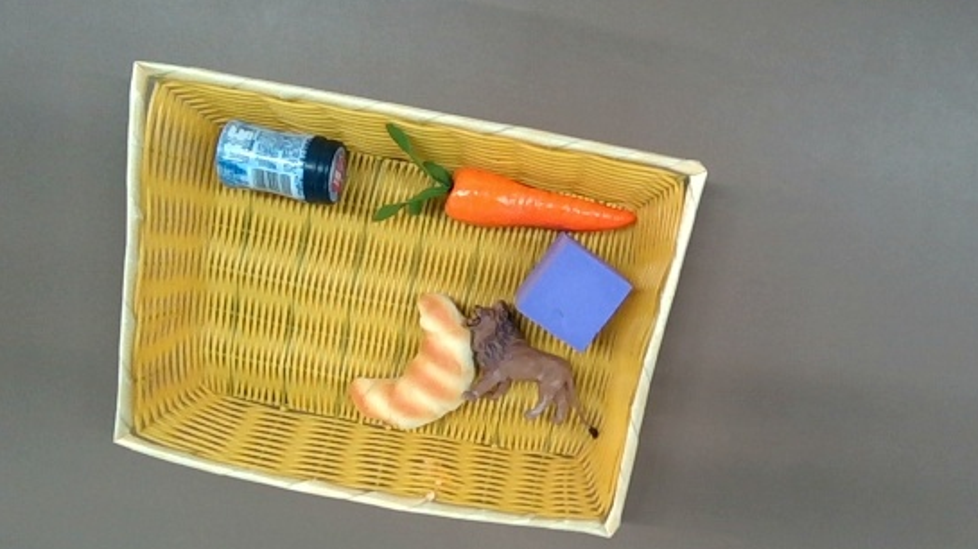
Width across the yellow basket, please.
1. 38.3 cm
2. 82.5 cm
1
